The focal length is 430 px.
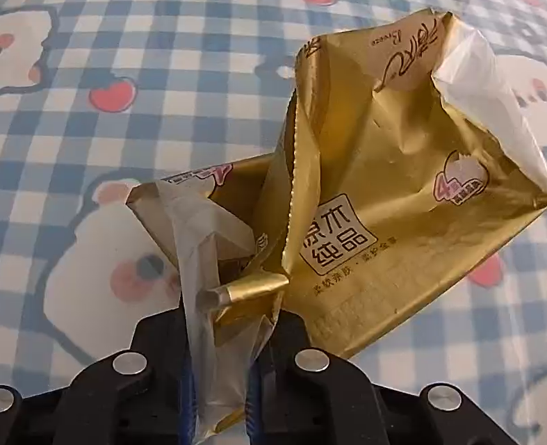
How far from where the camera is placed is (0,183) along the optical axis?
158 millimetres

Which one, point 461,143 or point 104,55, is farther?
point 104,55

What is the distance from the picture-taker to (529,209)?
0.136 m

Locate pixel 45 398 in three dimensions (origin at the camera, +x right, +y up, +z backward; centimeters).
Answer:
(-4.4, -3.6, -7.2)

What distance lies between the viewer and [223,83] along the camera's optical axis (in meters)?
0.198

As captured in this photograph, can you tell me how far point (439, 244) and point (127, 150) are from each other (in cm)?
13.1

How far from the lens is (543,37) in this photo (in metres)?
0.272

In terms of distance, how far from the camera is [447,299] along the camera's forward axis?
0.547 feet

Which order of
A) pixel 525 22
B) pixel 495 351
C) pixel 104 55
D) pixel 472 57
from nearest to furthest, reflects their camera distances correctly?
pixel 472 57 → pixel 495 351 → pixel 104 55 → pixel 525 22

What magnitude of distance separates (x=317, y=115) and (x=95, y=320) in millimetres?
104

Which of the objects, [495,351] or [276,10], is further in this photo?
[276,10]

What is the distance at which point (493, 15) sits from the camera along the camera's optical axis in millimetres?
270

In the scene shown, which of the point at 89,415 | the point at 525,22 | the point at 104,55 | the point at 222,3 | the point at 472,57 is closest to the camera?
the point at 89,415

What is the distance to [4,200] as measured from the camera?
156 mm

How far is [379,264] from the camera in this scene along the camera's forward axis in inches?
5.43

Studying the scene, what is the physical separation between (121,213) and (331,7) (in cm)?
17.8

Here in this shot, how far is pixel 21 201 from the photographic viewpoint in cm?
15.7

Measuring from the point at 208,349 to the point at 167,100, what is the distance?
0.135 meters

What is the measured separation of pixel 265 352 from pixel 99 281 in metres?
0.088

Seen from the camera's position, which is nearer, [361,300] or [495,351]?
[361,300]

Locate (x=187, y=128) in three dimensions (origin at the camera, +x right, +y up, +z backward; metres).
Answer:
(-0.038, 0.042, -0.184)

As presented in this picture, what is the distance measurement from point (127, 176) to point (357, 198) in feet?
0.308

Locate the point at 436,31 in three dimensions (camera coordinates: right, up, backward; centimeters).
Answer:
(5.7, 6.2, -12.7)
